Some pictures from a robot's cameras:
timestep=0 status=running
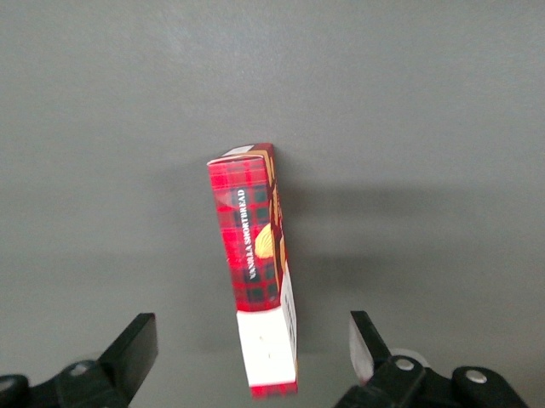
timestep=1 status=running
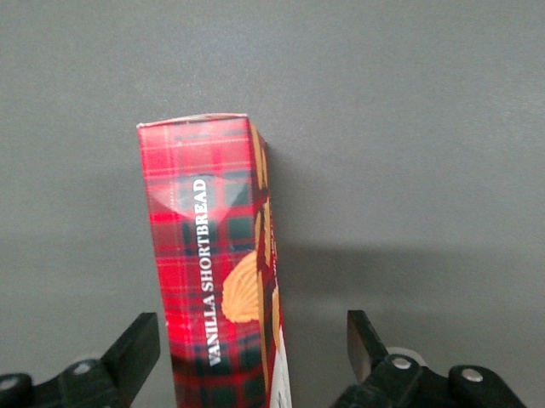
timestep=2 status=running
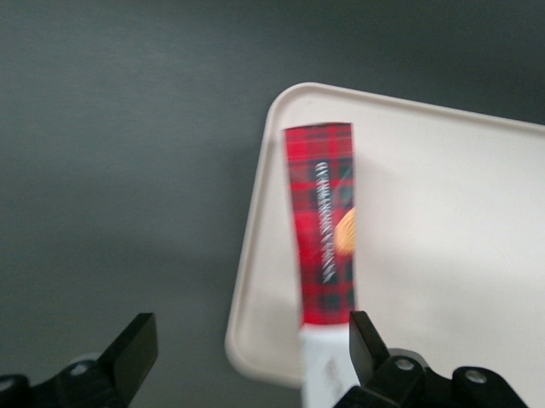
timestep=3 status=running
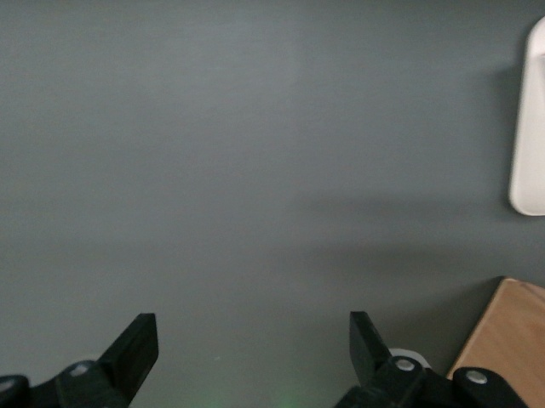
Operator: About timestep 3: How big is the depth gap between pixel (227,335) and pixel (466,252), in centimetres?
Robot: Around 7.7 cm deeper.
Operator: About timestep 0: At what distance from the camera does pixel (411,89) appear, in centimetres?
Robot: Estimated at 30.9 cm.
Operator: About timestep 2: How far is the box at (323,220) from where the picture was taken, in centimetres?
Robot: Its depth is about 19.6 cm.
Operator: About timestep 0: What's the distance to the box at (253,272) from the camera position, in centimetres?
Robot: Roughly 24.5 cm from the viewpoint.
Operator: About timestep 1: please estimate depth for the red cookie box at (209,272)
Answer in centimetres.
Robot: 11.5 cm from the camera.
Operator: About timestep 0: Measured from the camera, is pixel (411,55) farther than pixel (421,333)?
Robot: no
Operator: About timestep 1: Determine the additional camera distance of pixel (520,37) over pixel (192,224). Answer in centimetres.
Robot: The gap is 9.6 cm.
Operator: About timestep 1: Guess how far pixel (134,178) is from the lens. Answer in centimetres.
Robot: 21.8 cm.
